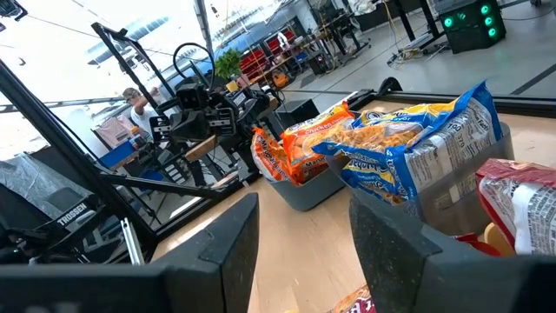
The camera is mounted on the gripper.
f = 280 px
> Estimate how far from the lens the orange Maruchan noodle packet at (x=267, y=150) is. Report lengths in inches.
Approx. 19.4 in.
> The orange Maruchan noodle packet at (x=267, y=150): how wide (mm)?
Approx. 54 mm.
